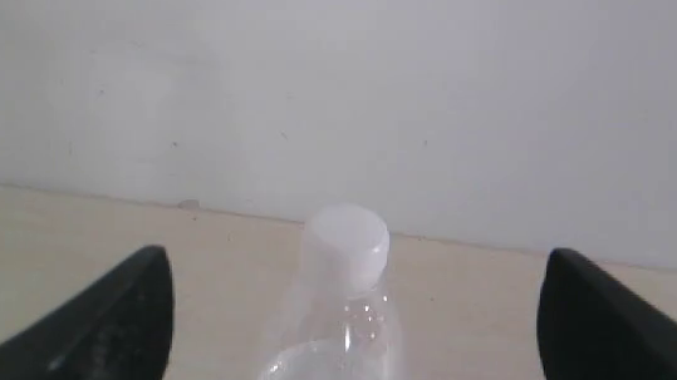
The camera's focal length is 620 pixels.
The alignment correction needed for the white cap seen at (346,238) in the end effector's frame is 5 millimetres to the left and 47 millimetres down.
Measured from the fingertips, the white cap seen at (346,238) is 107 millimetres away.
